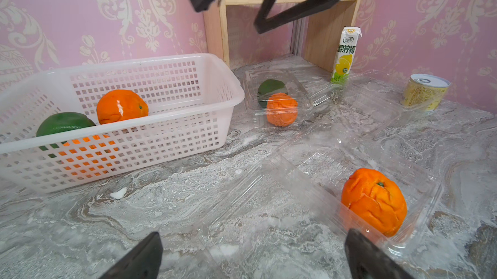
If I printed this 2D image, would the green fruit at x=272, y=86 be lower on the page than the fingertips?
No.

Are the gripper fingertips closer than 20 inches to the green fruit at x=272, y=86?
Yes

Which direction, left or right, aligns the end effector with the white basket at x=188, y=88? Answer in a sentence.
That's left.

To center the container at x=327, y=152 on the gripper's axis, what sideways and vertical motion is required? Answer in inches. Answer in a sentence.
To line the gripper up with the container at x=327, y=152 in its own frame, it should move 5.3 inches to the right and 3.8 inches down.

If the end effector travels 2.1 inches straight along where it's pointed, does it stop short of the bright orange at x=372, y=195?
Yes

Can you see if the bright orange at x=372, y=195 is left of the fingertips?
No

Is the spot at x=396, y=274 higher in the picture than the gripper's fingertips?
No.

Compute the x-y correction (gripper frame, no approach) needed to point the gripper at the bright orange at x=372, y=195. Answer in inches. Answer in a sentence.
Move the gripper 5.0 inches to the right and 2.3 inches down.

